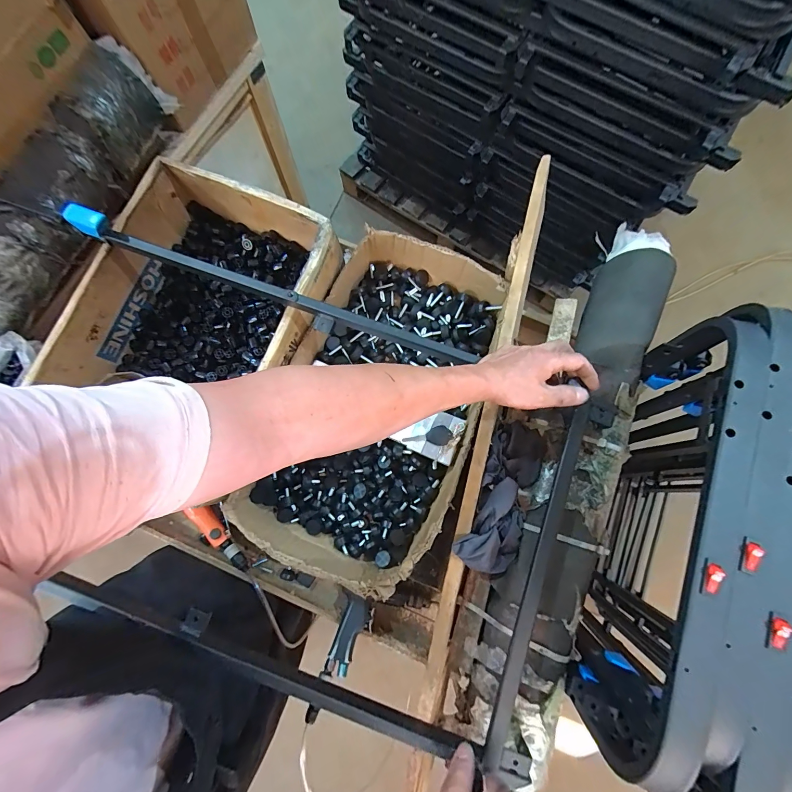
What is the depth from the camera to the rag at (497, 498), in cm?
51.1
